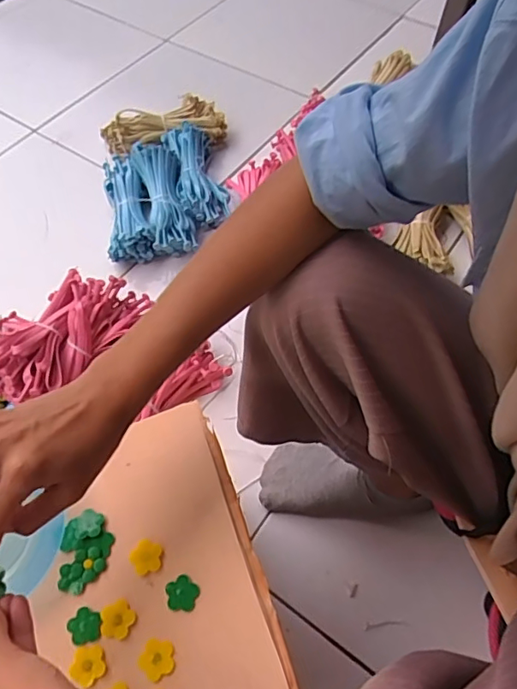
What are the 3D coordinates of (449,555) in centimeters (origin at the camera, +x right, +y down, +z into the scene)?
(22.2, 24.5, 61.9)

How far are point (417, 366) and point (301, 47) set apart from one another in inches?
45.82

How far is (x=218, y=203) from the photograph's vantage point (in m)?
0.86

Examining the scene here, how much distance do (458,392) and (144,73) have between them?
1.00 m

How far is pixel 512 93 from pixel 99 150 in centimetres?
89.0

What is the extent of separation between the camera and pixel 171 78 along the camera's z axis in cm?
112.0

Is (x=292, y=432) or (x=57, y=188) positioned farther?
(x=57, y=188)

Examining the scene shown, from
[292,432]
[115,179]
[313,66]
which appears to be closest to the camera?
[292,432]

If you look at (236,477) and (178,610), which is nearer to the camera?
(178,610)

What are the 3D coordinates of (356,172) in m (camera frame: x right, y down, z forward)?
(0.057, -0.101, 0.305)

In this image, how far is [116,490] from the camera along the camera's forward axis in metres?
0.41

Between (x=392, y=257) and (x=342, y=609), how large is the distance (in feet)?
1.37

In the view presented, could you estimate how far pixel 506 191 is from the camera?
0.887 ft

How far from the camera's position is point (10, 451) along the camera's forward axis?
0.29 m

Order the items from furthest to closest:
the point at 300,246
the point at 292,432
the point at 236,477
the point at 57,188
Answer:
the point at 57,188
the point at 236,477
the point at 292,432
the point at 300,246

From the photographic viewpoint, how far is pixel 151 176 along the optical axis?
82.5 centimetres

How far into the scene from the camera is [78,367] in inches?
26.87

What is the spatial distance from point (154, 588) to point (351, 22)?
4.543 feet

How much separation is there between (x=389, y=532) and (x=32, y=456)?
467mm

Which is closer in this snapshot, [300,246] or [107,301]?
[300,246]

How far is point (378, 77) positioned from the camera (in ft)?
3.01

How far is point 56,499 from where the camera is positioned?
0.31m

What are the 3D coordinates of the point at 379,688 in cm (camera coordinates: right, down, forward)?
(7.2, 20.6, 32.0)
